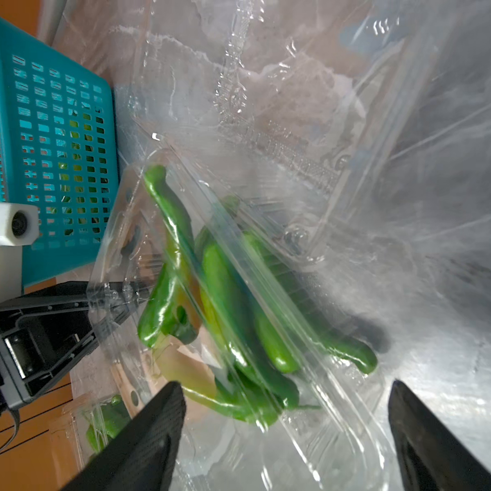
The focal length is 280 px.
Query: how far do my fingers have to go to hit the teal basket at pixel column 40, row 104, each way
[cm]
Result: left 23.5cm / up 7.8cm / forward 22.3cm
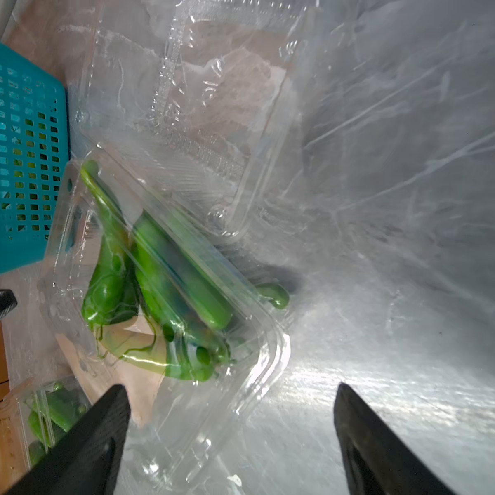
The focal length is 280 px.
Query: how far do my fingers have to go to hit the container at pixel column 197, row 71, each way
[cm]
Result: left 2.6cm / up 10.2cm / forward 17.6cm
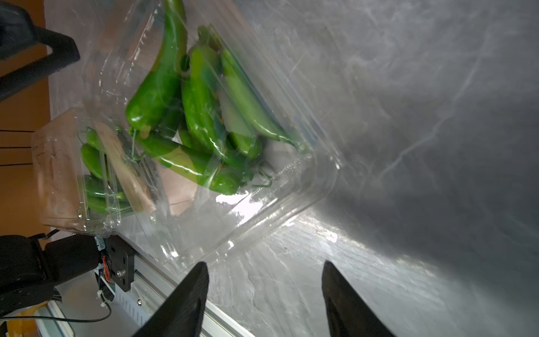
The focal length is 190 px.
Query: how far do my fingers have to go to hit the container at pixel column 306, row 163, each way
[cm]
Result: right 3.2cm / up 2.3cm / forward 7.0cm
